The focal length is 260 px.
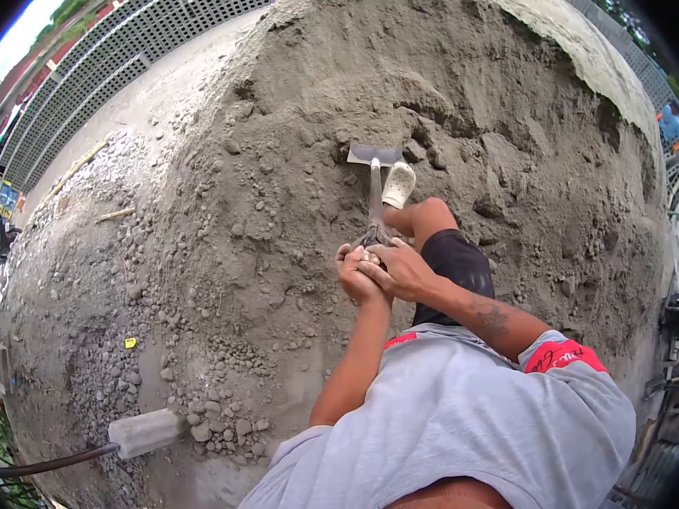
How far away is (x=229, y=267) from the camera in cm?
116.1

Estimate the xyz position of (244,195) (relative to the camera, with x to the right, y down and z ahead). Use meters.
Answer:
(-0.437, -0.278, 1.133)

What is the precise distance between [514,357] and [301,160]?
3.611 ft

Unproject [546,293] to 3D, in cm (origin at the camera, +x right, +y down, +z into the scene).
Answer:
(116.1, 19.5, 110.8)

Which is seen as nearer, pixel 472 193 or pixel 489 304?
pixel 489 304

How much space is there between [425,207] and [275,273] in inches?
35.57

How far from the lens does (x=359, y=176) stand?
1.225 metres

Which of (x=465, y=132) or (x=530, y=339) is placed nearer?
(x=530, y=339)

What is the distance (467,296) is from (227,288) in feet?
3.588

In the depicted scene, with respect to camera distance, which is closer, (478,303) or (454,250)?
(478,303)

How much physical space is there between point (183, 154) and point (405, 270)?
1419mm

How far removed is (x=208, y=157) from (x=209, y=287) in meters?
0.649

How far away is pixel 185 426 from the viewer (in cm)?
117.5

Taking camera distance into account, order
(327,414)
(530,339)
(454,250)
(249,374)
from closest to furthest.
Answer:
1. (530,339)
2. (327,414)
3. (454,250)
4. (249,374)

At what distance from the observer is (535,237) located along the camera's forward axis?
1.090 m

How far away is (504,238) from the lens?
1186 millimetres

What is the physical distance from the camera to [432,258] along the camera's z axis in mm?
521

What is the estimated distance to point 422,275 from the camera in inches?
15.43

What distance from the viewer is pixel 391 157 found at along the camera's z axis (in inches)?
40.79

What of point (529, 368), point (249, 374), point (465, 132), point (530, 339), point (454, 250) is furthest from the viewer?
point (249, 374)

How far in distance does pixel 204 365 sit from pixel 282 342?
1.826 feet

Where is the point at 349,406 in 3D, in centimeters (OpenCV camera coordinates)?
(1.7, 23.5, 35.6)

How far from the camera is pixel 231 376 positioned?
1310mm
